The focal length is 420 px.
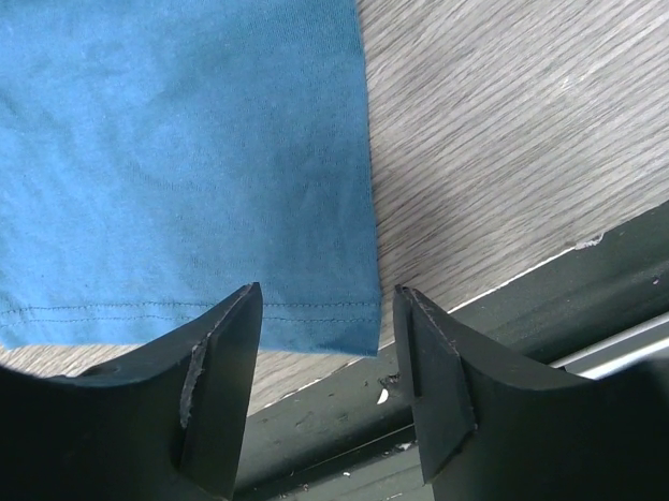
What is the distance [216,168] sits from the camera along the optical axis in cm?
15.3

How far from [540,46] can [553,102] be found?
0.016 metres

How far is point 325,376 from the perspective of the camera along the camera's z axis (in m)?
0.170

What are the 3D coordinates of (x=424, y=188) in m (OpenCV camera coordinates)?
(0.030, -0.021, 0.139)

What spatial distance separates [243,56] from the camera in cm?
13.9

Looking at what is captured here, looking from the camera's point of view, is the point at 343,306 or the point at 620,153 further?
the point at 343,306

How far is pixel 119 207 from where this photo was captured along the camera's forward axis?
167 millimetres

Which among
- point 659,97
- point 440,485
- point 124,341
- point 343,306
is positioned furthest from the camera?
point 124,341

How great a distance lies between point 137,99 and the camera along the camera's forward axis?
0.152 m

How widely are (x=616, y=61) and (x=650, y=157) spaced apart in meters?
0.029

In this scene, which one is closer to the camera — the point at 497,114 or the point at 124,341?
the point at 497,114

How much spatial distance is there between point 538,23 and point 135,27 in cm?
13.1

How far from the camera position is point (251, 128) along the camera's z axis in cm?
14.6

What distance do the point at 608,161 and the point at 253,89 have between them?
0.114 metres

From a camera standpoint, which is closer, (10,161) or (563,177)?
(563,177)

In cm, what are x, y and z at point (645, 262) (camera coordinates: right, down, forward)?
(11.0, 0.4, 14.7)

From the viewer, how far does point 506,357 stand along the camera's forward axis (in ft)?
0.281

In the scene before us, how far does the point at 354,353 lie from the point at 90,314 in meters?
0.120

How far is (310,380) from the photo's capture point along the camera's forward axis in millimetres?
172

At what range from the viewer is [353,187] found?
0.144m

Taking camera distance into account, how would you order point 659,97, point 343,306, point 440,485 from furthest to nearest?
1. point 343,306
2. point 659,97
3. point 440,485

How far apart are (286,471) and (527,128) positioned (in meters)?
0.190

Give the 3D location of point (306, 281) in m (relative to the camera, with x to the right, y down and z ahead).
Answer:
(-0.010, 0.012, 0.159)
